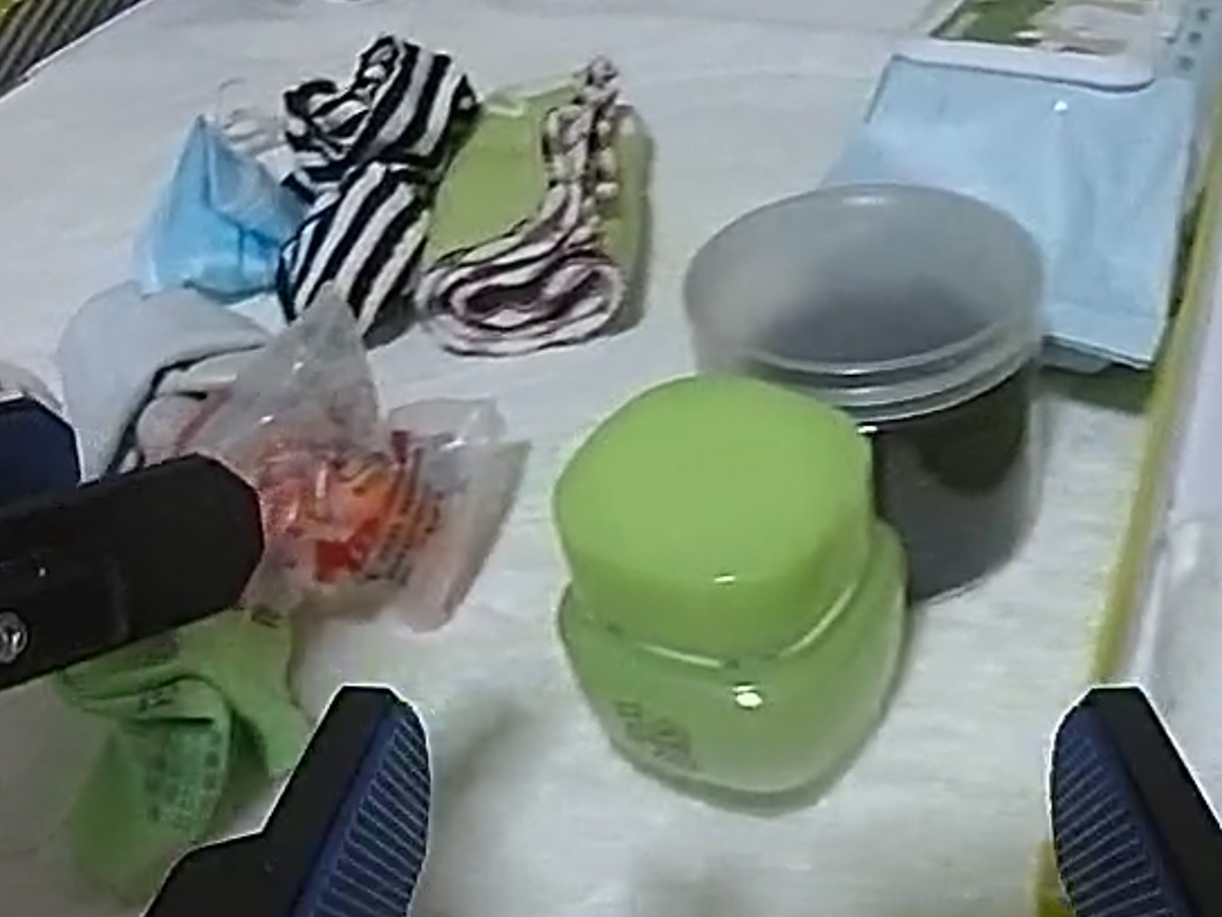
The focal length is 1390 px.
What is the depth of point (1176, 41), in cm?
33.0
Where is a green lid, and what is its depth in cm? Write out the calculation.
Location: (716, 512)
Edges: (566, 465), (859, 563)
Apparent size = sqrt((859 - 566)^2 + (563 - 465)^2) = 309 px
True size ≈ 5.0 cm
Distance = focal length * true size / apparent size = 1390 * 5.0 / 309 = 22.5 cm
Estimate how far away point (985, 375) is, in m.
0.245
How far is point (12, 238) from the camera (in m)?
0.452
